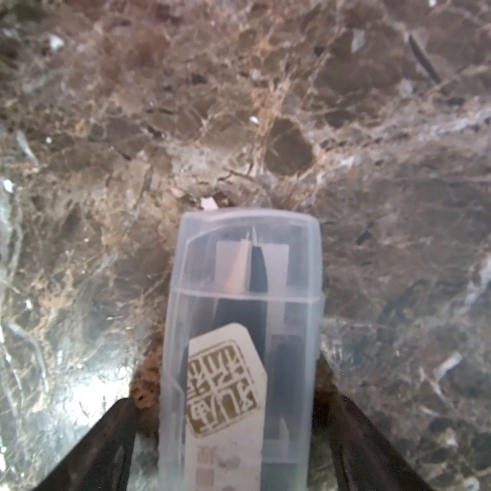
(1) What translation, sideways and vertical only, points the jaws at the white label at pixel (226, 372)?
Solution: 0.00 m to the right; 0.03 m up
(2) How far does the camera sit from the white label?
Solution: About 0.08 m
